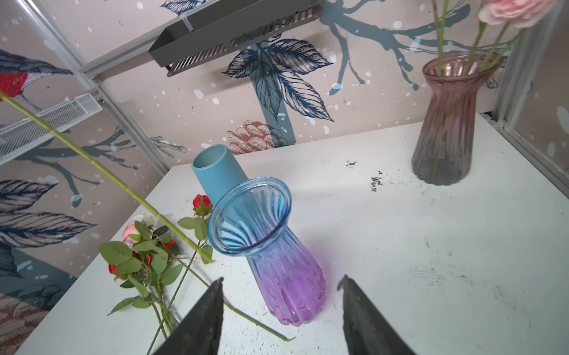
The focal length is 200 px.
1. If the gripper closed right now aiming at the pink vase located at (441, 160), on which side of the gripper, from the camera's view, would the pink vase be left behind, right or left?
right
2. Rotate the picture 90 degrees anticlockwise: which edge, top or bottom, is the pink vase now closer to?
top
